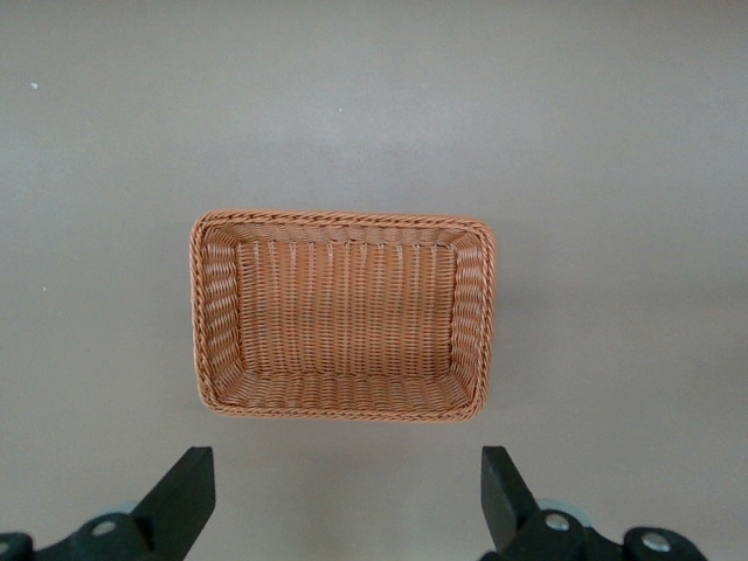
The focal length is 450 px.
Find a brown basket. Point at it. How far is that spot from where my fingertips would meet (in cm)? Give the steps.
Where the fingertips would meet: at (349, 456), depth ≈ 16.4 cm
Brown basket: at (331, 314), depth ≈ 57.4 cm
Ahead = object depth - fingertip depth = 57.4 - 16.4 = 41.0 cm
Right of the fingertips ≈ -4.8 cm
Down from the fingertips ≈ -2.5 cm
Straight-line distance = √(ahead² + right² + down²) = √(41.0² + (-4.8)² + (-2.5)²) = 41.4 cm
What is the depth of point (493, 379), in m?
0.588
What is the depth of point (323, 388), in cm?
56.8
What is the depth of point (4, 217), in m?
0.547
